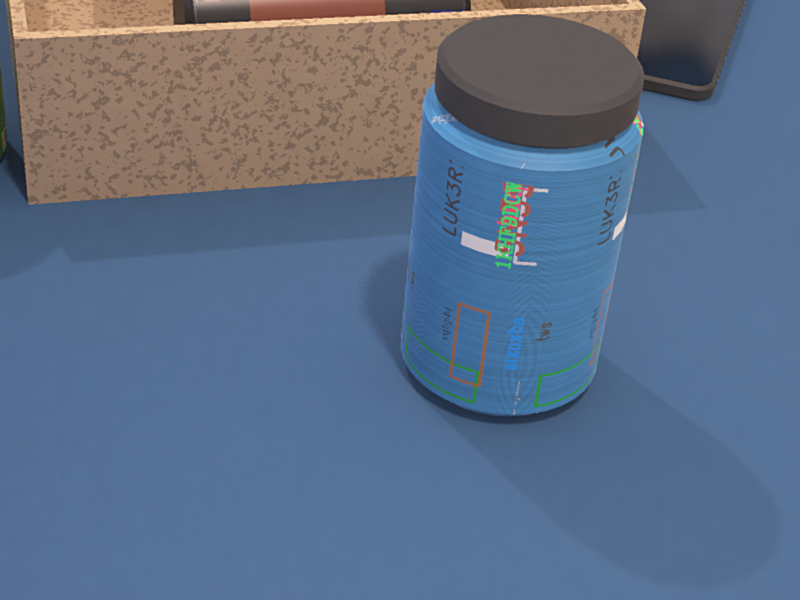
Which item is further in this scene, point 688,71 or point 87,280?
point 688,71

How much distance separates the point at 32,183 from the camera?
1.987 feet

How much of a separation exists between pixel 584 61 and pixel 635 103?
0.88 inches

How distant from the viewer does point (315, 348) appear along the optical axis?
55.0 cm

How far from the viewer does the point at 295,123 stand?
2.035 ft

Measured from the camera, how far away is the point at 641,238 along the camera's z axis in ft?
2.05

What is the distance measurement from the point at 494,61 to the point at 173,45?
16.6cm

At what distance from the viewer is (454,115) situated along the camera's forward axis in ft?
1.53

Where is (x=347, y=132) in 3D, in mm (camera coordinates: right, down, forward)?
(-22, -71, 629)

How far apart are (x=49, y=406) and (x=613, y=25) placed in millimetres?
286

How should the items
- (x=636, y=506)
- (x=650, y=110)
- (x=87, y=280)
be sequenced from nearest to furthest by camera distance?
(x=636, y=506), (x=87, y=280), (x=650, y=110)

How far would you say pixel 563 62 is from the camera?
475mm

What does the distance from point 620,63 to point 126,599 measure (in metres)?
0.23

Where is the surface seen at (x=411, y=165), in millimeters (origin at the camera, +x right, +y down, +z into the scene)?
(5, -58, 648)

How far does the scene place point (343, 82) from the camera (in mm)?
614

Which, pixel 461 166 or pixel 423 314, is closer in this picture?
pixel 461 166

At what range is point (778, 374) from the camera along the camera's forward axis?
558 millimetres
